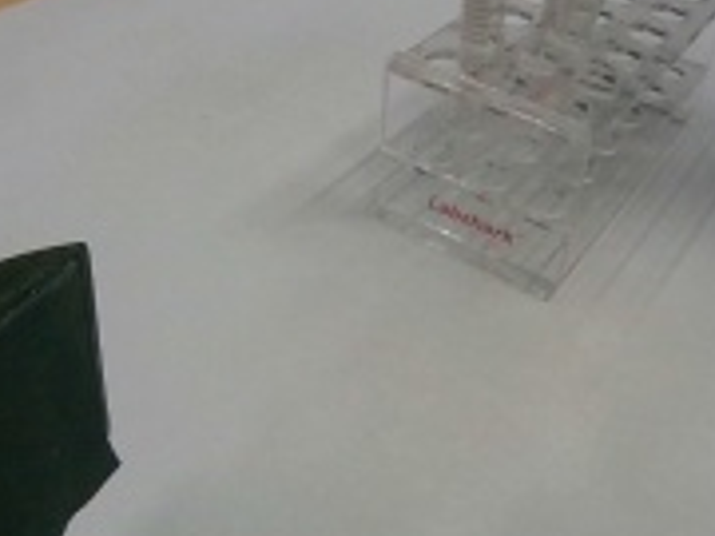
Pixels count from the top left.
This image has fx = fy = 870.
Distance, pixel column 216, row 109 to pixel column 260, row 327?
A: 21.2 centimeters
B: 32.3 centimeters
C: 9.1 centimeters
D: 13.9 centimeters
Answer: D
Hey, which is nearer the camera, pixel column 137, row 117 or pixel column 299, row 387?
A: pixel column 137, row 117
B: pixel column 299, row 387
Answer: B
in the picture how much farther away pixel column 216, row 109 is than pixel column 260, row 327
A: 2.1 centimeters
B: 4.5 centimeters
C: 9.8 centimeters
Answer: C
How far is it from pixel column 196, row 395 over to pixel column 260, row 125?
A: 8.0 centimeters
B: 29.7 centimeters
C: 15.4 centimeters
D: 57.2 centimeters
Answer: C
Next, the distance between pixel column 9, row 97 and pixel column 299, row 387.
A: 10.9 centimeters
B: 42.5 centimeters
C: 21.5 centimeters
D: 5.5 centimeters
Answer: C
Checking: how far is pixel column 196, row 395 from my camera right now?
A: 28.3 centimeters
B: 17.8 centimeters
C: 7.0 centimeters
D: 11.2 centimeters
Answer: A
